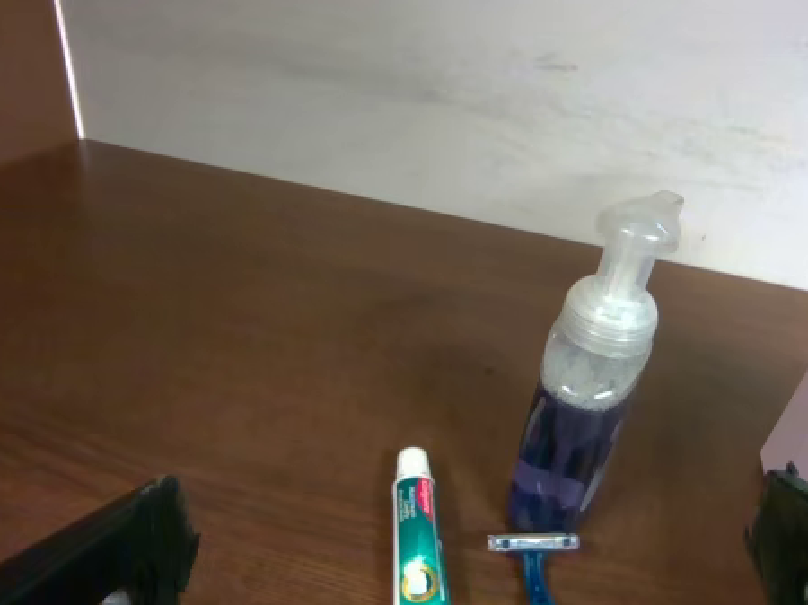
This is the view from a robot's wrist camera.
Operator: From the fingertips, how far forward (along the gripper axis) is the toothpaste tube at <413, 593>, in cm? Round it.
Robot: 9cm
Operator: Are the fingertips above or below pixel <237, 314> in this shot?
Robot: Below
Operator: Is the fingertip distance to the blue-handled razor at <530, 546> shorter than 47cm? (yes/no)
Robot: Yes
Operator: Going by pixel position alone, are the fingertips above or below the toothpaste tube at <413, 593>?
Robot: Above
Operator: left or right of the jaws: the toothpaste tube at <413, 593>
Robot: Left
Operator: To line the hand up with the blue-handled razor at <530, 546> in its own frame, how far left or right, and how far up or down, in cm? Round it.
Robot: Right: 3cm, down: 16cm
